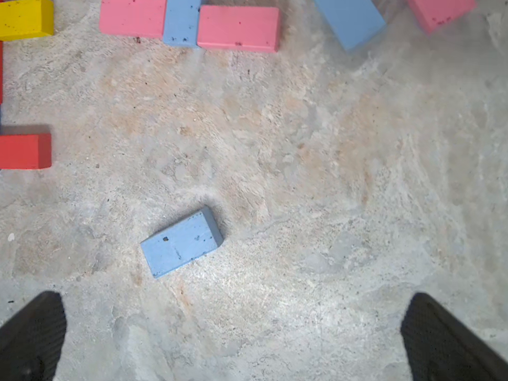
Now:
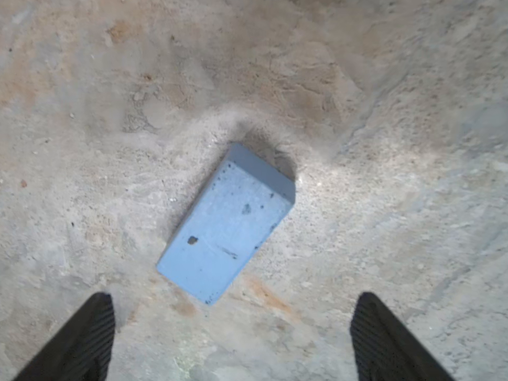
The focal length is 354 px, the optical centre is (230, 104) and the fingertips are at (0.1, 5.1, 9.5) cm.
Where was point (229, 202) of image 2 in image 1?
[191, 230]
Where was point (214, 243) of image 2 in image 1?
[174, 246]
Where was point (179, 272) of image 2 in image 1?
[149, 252]
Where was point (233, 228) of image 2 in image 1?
[186, 243]
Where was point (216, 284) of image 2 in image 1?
[163, 269]
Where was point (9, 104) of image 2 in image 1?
[117, 127]
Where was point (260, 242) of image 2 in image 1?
[194, 258]
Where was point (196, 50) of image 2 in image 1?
[212, 158]
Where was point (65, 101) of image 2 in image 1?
[143, 143]
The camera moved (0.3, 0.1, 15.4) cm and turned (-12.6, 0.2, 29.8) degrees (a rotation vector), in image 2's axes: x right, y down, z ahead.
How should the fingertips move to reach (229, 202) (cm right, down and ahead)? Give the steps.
Same point in image 1: (191, 230)
Lens distortion: small, but non-square pixels can throw off triangulation
Estimated depth: about 13.1 cm
Right of the camera: about 0.0 cm
Down from the camera: about 3.4 cm
From the fingertips = (right, down, depth) - fingertips = (0.0, 3.4, 13.1) - (0.1, 5.1, 9.5) = (-0.1, -1.7, 3.6) cm
Between the fingers? no
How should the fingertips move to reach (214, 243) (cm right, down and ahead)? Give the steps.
Same point in image 1: (174, 246)
Lens distortion: small
With the camera's turn undone = (174, 246) rotated by (12.6, -0.2, -29.8) degrees = (230, 173)
Parallax in y = 173 - 243 = -70 px
Pixels from centre = 173 - 104 = 69 px
Depth = (focal length * move down - pixels from centre * move ahead) / parallax = (354 * 0.1 - 69 * 15.4) / (-70) = (35.4 - 1062.6) / (-70) = -1027.2 / (-70) = 14.7 cm
Right of the camera: about -0.7 cm
Down from the camera: about 5.3 cm
From the fingertips = (right, down, depth) - fingertips = (-0.7, 5.3, 14.7) - (0.1, 5.1, 9.5) = (-0.8, 0.2, 5.2) cm
Between the fingers? no
